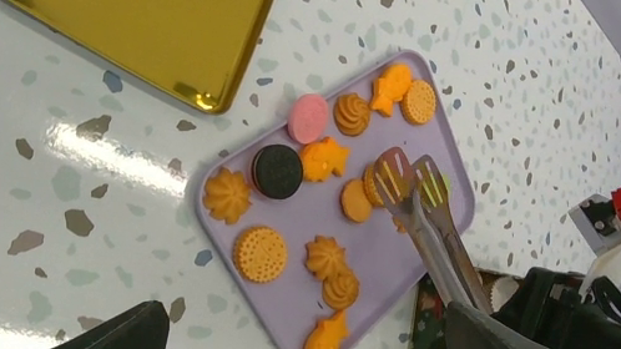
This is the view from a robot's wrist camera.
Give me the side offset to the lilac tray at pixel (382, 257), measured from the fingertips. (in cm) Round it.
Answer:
6cm right
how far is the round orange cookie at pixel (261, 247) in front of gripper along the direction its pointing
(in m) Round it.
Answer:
0.18m
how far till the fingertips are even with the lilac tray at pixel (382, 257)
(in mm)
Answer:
238mm
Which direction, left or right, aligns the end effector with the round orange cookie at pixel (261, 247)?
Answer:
Left
